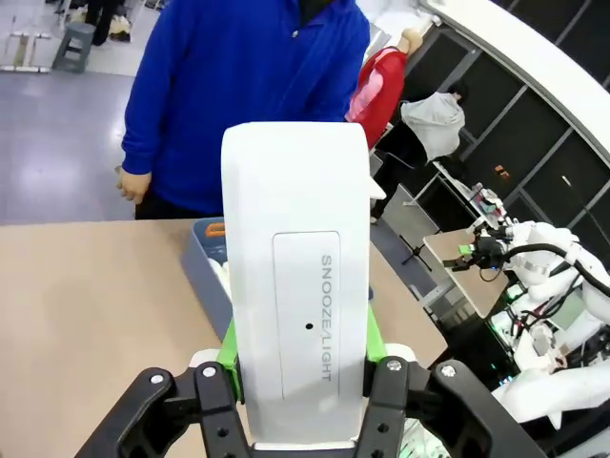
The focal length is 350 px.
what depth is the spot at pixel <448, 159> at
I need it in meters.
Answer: approx. 4.590 meters
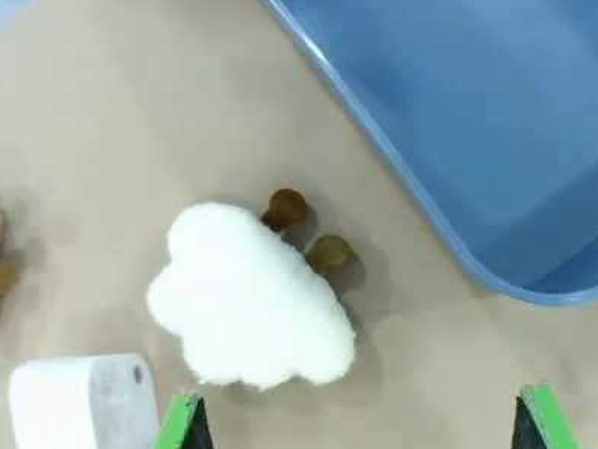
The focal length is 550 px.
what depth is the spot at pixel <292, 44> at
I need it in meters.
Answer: approx. 0.293 meters
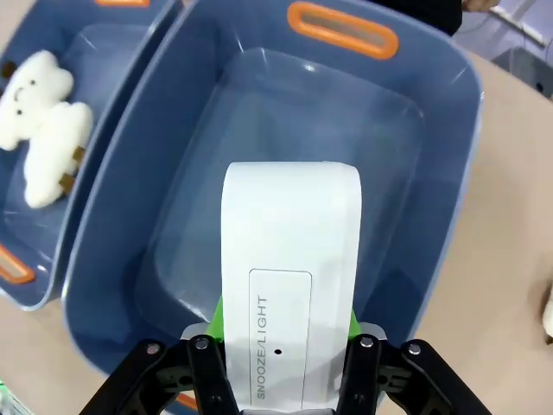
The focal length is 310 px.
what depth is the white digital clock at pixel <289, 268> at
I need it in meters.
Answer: approx. 0.098 meters
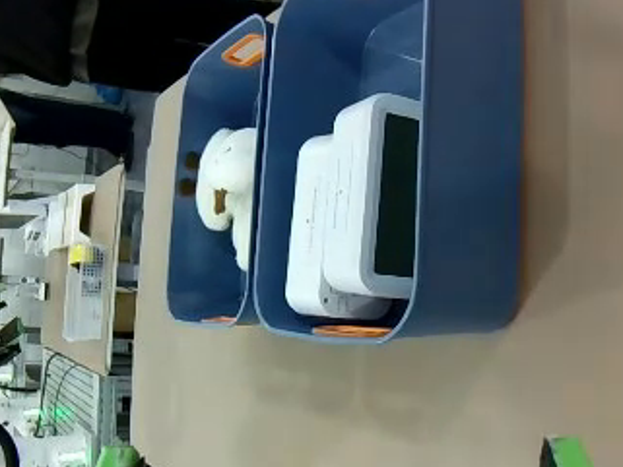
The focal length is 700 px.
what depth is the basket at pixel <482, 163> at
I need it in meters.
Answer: approx. 0.411 meters
